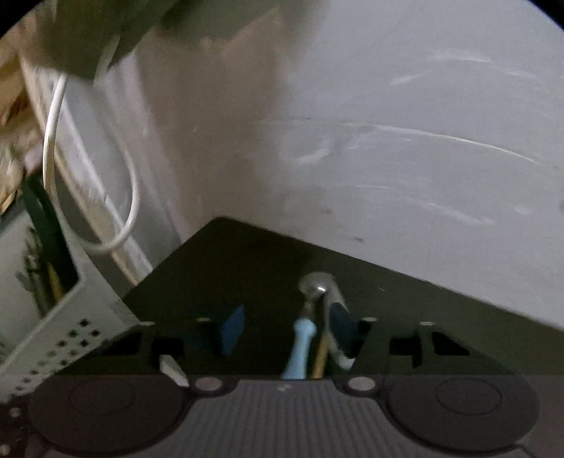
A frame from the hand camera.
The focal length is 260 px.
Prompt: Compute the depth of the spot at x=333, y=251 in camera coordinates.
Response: 29 cm.

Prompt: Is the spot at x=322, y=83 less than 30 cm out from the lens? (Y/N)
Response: Y.

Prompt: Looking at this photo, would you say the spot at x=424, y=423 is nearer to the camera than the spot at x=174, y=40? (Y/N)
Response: Y.

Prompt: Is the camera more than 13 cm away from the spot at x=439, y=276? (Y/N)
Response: Y.

